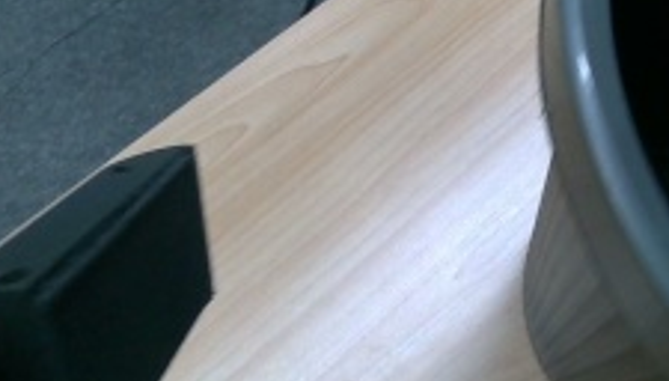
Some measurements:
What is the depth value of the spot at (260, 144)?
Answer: It's 44.3 cm away.
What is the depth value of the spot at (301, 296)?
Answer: It's 40.0 cm away.
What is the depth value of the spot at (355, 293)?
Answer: It's 39.5 cm away.
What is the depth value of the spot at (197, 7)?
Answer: It's 128.1 cm away.
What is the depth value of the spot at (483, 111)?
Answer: It's 42.7 cm away.
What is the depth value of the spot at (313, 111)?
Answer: It's 44.6 cm away.
